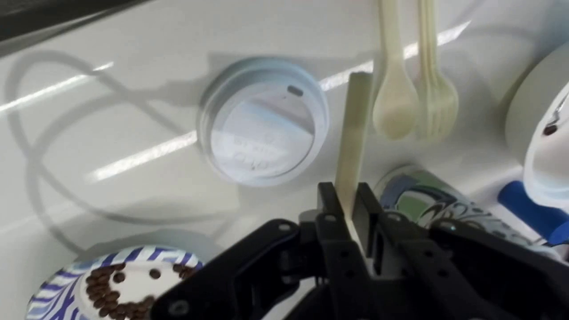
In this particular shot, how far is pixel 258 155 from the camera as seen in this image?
22.1 centimetres

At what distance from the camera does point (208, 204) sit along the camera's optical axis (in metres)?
0.255

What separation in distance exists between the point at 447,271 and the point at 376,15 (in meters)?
0.170

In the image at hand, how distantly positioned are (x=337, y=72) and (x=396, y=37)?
44 mm

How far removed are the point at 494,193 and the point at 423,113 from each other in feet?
0.500

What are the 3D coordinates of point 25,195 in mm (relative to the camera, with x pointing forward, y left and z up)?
(214, 171, -22)

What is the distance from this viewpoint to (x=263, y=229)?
120 mm

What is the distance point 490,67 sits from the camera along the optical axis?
0.248 m

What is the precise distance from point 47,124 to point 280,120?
0.459 feet

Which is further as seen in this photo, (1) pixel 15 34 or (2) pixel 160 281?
(2) pixel 160 281

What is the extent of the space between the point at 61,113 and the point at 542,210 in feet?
1.266

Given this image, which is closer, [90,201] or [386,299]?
[386,299]

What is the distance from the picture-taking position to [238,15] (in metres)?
0.189

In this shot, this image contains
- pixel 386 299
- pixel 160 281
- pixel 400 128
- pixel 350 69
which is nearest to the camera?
pixel 386 299

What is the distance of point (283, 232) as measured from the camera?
11.7cm

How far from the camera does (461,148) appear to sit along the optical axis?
0.935 feet

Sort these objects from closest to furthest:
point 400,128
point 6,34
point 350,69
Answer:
point 6,34 → point 350,69 → point 400,128

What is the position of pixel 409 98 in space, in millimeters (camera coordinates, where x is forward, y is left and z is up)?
(236, -89, 46)

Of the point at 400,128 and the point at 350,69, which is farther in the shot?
the point at 400,128

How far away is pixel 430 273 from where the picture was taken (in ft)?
0.295

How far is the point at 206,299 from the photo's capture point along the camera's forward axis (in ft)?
0.287

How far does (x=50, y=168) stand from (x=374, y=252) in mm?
204

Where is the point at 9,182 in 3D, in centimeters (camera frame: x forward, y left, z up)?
(20.7, 17.5, -1.3)
